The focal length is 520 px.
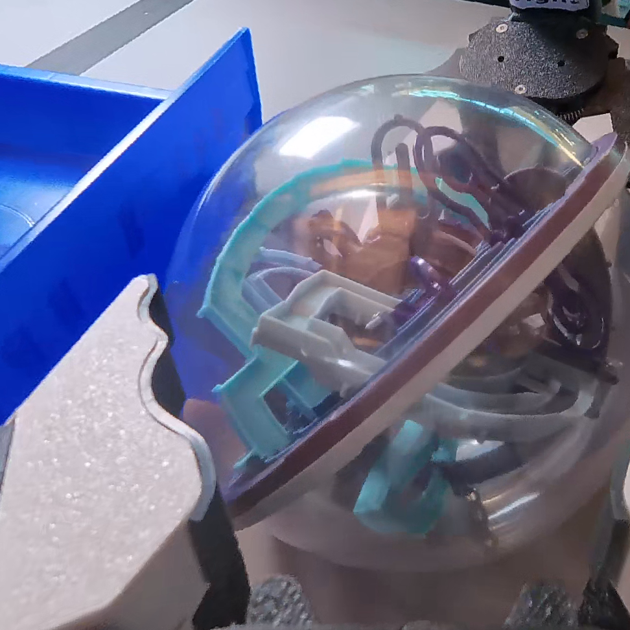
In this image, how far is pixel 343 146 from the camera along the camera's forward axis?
138mm

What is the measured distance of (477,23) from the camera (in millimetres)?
577

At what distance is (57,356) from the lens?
0.21m

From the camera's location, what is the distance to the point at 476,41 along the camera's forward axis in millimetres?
257

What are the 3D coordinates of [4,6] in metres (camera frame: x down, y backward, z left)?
(-0.307, -0.589, 0.295)

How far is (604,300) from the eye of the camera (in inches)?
4.61

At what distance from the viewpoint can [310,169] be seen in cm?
13.7

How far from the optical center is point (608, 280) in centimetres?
11.8

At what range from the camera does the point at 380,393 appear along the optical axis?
0.10 metres

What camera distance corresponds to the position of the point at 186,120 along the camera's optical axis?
25.8 centimetres
